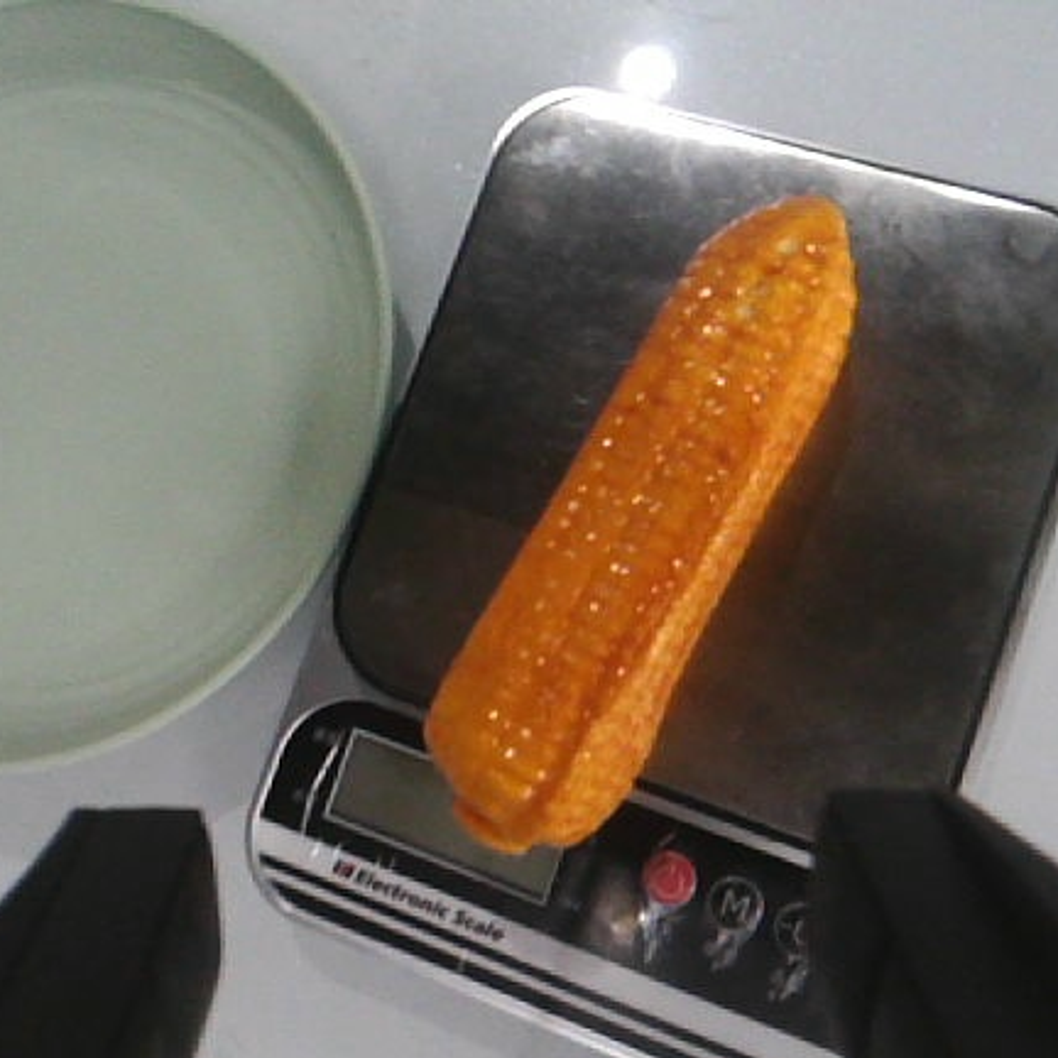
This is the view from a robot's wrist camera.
Set the gripper width for the corn: how wide is it? (Unit: centimetres) Leave out the unit.

3.6

how long the corn in real life
(Unit: centimetres) Leave out the unit.

13.5

The corn — depth? (Unit: centimetres) Leave out the unit.

21.8

